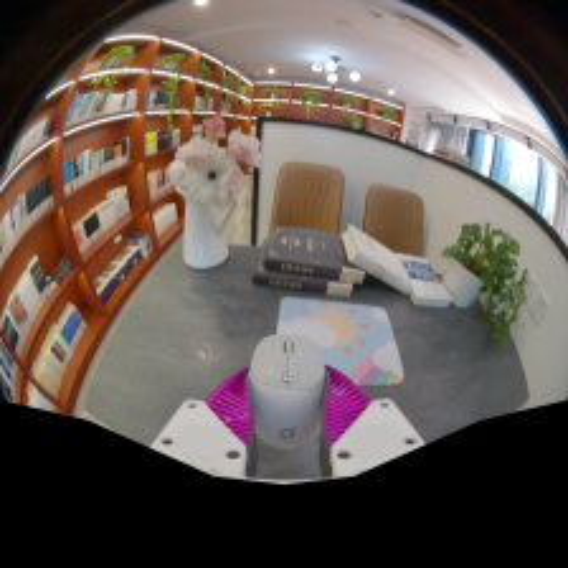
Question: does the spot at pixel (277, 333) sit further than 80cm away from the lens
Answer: no

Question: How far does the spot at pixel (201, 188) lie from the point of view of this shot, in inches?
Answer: Close to 15.7in.

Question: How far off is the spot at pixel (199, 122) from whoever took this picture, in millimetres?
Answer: Roughly 2107mm from the viewpoint.

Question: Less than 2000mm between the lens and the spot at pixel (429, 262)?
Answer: yes

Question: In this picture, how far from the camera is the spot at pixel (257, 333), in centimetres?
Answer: That's 42.1cm.

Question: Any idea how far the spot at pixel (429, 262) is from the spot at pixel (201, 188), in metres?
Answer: It comes to 1.319m.

